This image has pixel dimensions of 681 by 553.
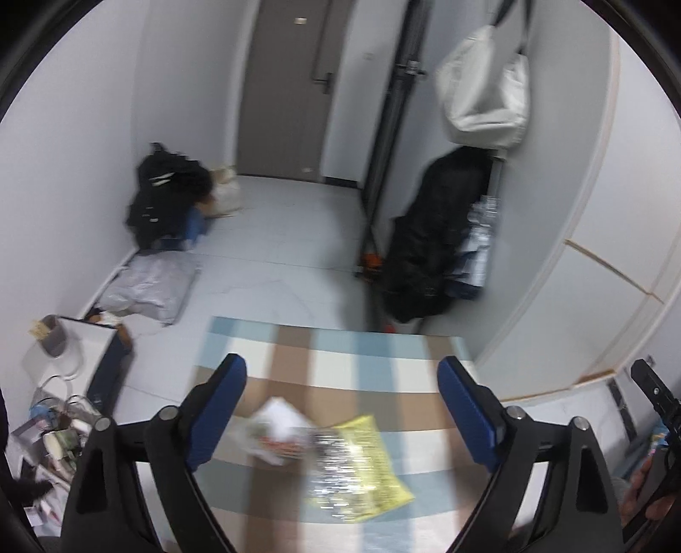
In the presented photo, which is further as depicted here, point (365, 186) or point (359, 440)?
point (365, 186)

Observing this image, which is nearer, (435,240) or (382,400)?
(382,400)

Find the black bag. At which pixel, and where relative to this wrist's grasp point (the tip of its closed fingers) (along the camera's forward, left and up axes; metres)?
[170, 200], offset (0.749, 0.701, 0.408)

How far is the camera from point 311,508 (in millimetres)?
211

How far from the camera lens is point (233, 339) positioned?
1.204 feet

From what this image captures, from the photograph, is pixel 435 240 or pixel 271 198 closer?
pixel 435 240

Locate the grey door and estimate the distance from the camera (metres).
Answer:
[290, 85], 1.733 metres

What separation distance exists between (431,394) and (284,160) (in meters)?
2.40

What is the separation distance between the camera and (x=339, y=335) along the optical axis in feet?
1.36

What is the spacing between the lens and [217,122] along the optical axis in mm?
1655

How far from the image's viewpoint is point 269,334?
0.39 meters

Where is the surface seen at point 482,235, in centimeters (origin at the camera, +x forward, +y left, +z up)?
(46.4, -28.7, 11.0)

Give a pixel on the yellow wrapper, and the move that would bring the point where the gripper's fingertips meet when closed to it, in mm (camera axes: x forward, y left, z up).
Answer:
(362, 464), offset (96, -24, -144)

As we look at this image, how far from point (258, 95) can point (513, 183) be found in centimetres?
228.8

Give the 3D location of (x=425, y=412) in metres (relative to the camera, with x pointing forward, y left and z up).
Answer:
(0.330, -0.123, -0.175)

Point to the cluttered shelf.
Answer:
(55, 434)

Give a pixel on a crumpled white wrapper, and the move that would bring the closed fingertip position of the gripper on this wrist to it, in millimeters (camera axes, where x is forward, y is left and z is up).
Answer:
(277, 430), offset (141, 73, -130)

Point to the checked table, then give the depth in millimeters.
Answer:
(341, 353), 388 millimeters

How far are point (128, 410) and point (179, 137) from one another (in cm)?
147.0

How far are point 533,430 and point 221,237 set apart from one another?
1501 millimetres

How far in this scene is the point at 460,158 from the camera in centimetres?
46.7

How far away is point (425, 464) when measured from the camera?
0.883ft

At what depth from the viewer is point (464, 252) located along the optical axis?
475 millimetres
